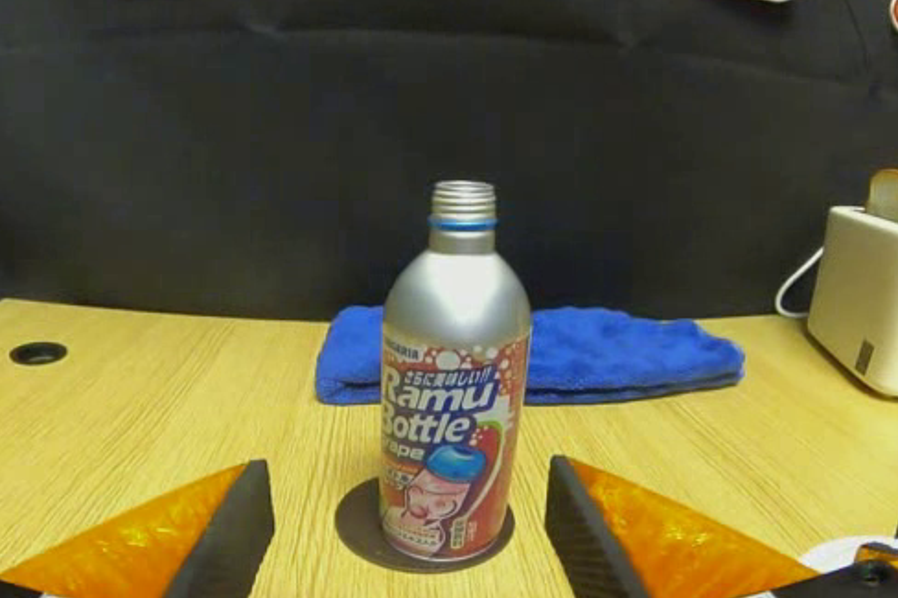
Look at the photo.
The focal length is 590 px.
Measure the width of the bottle from the image.
[A] 4 inches
[B] 1 inch
[C] 2 inches
Answer:
[C]
What is the depth value of the bottle?
[A] 8 inches
[B] 12 inches
Answer:
[A]
What is the Euclidean distance between the dark round coaster near (361, 506) and the bottle near (459, 300)?
[A] 6 inches
[B] 3 inches
Answer:
[A]
Of the dark round coaster near (361, 506) and the blue towel, which sits deeper in the scene?
[A] the dark round coaster
[B] the blue towel
Answer:
[B]
